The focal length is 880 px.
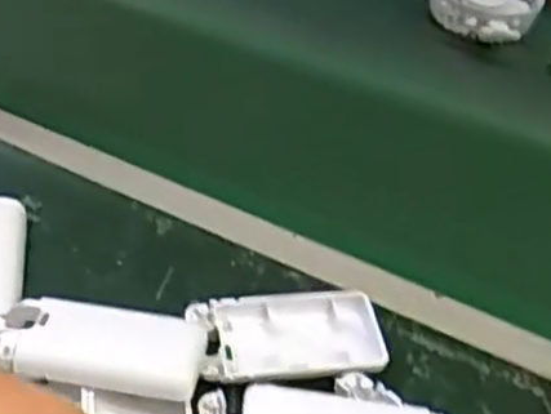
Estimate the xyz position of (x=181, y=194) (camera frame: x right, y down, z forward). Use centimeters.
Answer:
(-5.6, -0.8, 51.7)

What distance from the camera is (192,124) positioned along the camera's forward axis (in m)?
0.651

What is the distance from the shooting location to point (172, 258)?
18.79 inches

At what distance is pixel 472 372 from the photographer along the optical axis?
0.451m

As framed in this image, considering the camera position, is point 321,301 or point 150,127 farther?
point 150,127

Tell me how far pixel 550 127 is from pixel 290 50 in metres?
0.197

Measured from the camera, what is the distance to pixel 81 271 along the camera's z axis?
1.549 ft

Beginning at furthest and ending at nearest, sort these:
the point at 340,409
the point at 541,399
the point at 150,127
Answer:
the point at 150,127
the point at 541,399
the point at 340,409

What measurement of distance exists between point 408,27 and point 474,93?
0.087 m

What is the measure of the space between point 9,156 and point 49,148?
0.081ft

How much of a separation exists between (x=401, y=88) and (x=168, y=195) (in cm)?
21.7

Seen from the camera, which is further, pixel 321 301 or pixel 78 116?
pixel 78 116

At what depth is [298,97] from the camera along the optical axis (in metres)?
0.637

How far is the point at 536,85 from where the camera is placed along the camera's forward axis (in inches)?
26.57

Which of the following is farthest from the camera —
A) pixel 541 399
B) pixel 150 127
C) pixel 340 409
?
pixel 150 127

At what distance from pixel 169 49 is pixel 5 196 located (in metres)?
0.232

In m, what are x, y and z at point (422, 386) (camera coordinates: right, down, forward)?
(0.071, 0.087, 0.438)

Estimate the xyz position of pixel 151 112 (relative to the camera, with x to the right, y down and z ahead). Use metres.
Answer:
(-0.093, -0.071, 0.649)

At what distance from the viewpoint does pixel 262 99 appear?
644mm

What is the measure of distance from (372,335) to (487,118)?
0.253 m

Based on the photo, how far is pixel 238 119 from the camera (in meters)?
0.644

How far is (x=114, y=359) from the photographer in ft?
1.306
